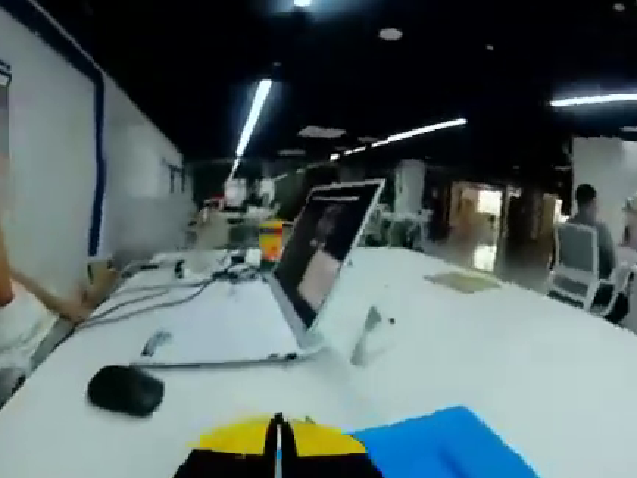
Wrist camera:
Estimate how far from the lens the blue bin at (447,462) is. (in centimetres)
Its depth is about 20.4 cm.

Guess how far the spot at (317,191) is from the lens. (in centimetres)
It's 68.6 cm away.

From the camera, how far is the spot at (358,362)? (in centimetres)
Close to 40.7 cm.

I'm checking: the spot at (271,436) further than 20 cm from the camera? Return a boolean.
false

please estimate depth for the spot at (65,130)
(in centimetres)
The camera is 195.0 cm from the spot at (65,130).

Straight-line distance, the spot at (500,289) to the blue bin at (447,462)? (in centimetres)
roughly 77.1 cm

